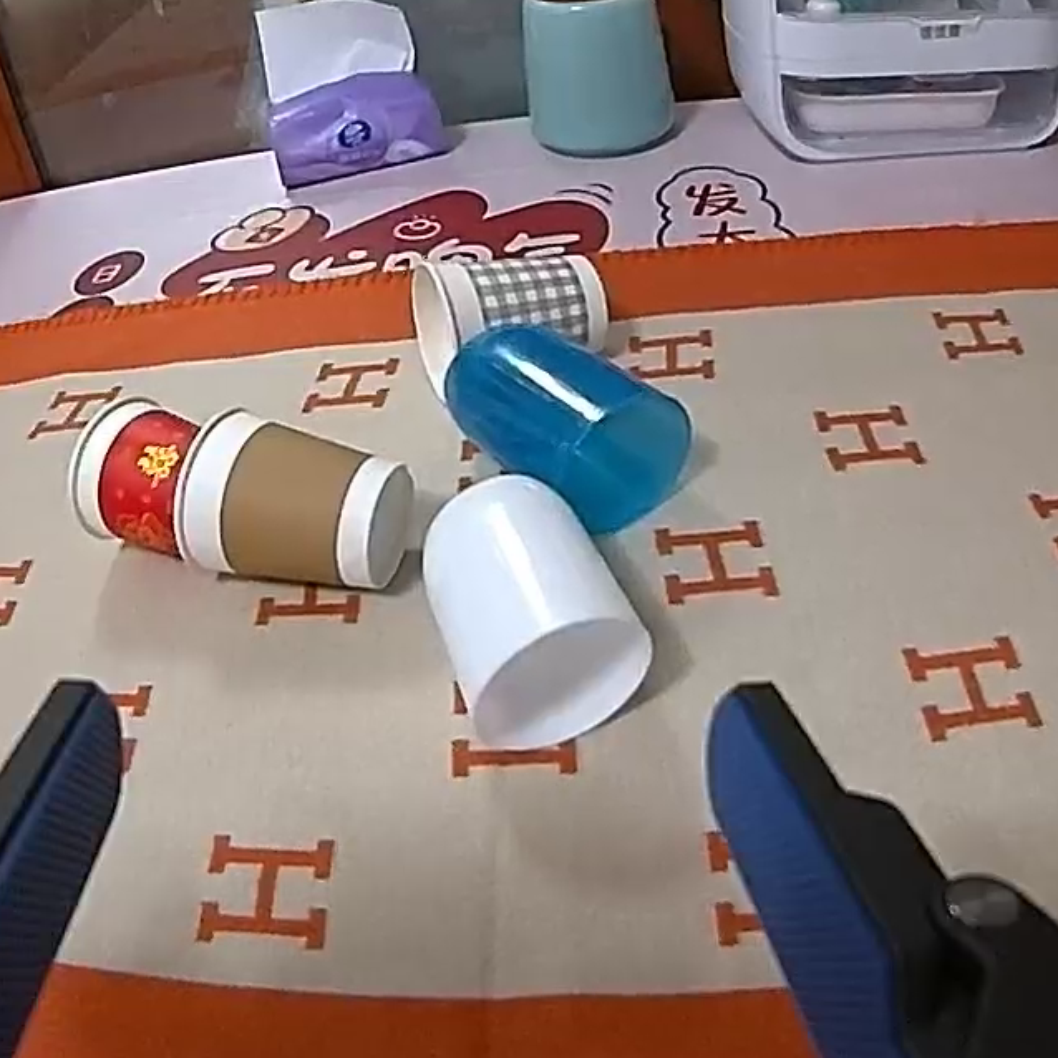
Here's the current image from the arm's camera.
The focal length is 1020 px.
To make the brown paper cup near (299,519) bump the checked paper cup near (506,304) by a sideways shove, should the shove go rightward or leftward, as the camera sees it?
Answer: rightward
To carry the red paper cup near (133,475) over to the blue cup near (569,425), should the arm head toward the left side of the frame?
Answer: no
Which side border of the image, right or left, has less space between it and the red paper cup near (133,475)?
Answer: left
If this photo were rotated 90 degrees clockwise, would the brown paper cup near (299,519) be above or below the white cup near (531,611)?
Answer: above
